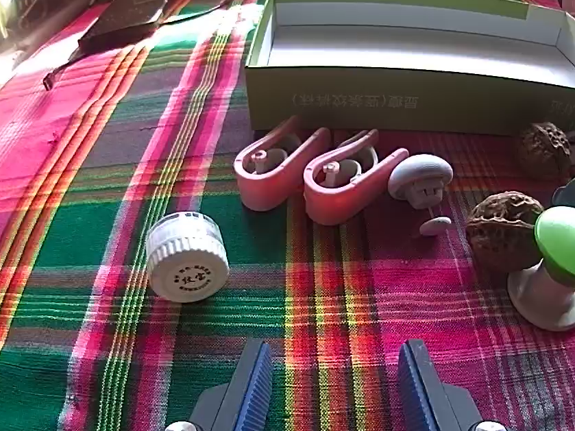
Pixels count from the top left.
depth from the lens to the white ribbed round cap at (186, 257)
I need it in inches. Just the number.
4.9
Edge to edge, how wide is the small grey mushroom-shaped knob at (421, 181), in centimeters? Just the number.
2.1
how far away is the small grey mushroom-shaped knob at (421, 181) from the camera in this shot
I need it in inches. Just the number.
6.1
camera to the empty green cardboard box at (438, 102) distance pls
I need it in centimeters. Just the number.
19.0
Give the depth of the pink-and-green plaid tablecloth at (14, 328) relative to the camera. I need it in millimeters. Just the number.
128
